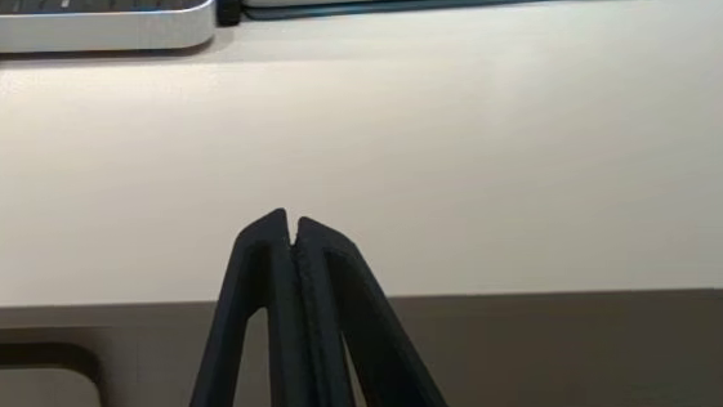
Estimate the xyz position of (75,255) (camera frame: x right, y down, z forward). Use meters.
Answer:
(-0.136, 0.024, 0.384)

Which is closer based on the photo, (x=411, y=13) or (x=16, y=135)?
(x=16, y=135)

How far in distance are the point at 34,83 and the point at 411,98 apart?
227 mm

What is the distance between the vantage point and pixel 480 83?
536 millimetres

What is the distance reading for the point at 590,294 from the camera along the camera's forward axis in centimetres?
40.2

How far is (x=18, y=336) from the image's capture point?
370mm

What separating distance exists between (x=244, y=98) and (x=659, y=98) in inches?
9.59

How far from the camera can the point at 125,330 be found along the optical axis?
37.3 cm

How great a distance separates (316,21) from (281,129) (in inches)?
5.16

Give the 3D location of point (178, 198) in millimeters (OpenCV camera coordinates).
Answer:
(-94, -2, 425)

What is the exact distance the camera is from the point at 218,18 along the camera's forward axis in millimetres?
568

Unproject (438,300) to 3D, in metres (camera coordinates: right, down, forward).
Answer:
(0.033, 0.045, 0.391)

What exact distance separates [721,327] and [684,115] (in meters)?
0.146

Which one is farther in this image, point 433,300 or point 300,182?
point 300,182

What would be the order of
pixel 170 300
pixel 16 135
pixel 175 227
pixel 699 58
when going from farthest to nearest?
pixel 699 58, pixel 16 135, pixel 175 227, pixel 170 300

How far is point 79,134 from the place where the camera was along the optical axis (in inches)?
18.12

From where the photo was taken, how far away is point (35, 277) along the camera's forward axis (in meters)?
0.370

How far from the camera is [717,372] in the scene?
17.71 inches

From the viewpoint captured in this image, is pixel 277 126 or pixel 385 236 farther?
pixel 277 126

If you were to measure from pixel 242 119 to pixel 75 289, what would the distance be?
158mm

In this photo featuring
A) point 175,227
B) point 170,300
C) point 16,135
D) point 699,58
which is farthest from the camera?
point 699,58

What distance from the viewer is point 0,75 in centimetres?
50.3

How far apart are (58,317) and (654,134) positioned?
340mm
